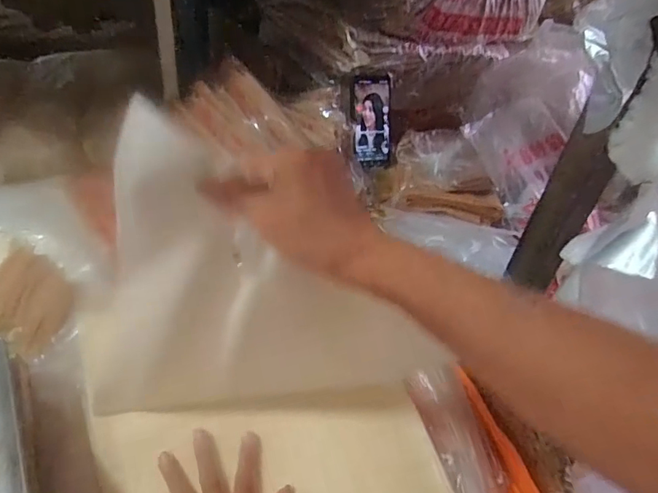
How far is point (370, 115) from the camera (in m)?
0.818
